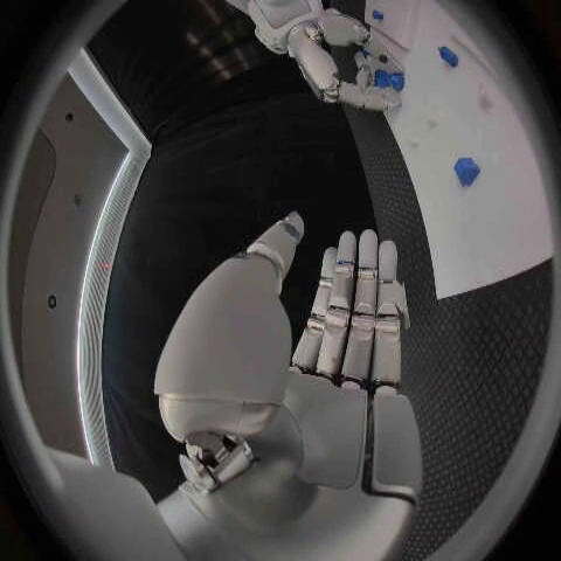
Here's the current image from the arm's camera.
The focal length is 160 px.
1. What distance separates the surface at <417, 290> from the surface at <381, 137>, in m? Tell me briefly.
Around 0.241 m.
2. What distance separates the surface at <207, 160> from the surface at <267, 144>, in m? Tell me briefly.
Around 0.481 m.
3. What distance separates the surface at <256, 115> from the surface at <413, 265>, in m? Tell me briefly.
Around 1.472 m.
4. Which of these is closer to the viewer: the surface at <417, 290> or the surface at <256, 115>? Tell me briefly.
the surface at <417, 290>
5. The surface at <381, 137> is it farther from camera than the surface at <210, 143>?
Nope.
